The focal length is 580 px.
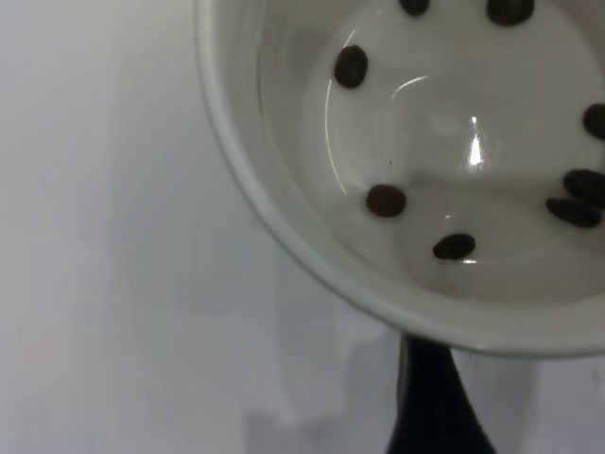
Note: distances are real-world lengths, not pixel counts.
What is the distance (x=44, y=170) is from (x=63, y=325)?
5.1 cm

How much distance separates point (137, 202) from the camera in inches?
7.23

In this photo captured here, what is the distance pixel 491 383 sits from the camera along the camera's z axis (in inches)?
6.41

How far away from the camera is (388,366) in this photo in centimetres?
10.5

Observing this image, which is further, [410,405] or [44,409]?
[44,409]

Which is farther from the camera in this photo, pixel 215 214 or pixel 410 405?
pixel 215 214

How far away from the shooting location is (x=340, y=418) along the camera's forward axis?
171mm

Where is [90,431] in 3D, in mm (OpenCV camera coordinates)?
(-70, 63, 187)

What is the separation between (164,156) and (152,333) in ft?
0.183

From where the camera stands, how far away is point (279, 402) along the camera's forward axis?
17.4 cm

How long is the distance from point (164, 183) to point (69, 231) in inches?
1.42

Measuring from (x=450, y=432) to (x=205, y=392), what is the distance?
0.109m

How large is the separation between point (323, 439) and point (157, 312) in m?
0.064

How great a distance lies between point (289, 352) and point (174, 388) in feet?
0.128

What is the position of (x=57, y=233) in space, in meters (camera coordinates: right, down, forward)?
(-0.081, 0.000, 0.189)

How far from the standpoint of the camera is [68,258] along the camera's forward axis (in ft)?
0.618

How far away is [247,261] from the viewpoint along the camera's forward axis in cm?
17.6

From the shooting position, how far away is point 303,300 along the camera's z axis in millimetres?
173

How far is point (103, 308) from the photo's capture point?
0.186 meters

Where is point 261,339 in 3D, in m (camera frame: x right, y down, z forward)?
(-0.014, 0.032, 0.175)

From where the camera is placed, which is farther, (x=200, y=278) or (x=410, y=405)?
(x=200, y=278)
